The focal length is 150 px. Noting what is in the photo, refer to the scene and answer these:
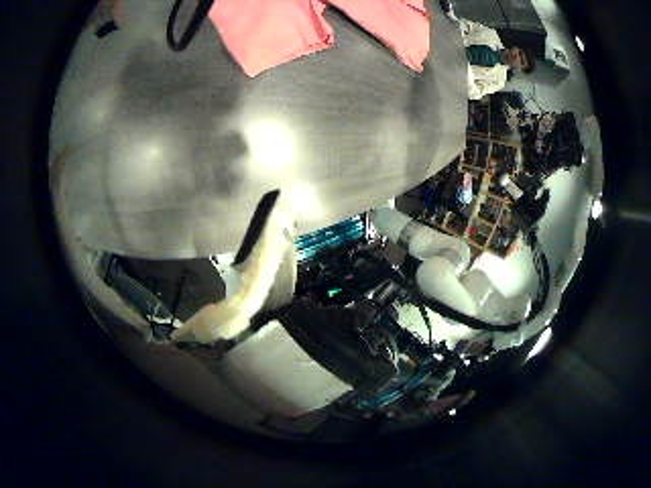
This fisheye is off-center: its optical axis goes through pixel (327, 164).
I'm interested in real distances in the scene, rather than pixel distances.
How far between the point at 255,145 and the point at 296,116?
72 millimetres

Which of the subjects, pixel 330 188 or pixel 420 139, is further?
pixel 420 139

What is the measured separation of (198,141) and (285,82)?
0.15m

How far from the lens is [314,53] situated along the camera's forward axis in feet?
0.68

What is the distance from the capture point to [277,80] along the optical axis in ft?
0.64

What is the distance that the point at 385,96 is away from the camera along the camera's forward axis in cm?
29.5

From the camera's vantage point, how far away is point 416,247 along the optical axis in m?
0.34

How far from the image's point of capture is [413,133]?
1.213ft

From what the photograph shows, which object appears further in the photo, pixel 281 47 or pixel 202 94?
pixel 281 47

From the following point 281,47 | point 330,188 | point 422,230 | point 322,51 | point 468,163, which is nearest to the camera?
point 281,47

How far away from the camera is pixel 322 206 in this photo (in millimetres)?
283

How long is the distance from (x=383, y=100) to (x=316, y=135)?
0.17 m

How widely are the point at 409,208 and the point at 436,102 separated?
1.97 meters

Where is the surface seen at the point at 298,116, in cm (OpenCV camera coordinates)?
(-4.5, -7.1, 22.3)

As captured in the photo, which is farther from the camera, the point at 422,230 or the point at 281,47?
the point at 422,230

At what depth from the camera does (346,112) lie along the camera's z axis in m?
0.26

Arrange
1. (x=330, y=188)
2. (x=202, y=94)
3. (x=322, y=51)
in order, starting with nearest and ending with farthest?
(x=202, y=94), (x=322, y=51), (x=330, y=188)

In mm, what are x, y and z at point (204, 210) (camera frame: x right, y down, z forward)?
(-183, 68, 183)

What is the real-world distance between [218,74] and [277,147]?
13.3 centimetres

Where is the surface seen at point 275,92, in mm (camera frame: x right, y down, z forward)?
(-74, -102, 198)

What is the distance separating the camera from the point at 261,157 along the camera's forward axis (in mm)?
211

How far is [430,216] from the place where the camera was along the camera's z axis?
7.122 feet

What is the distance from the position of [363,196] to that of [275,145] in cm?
21.3
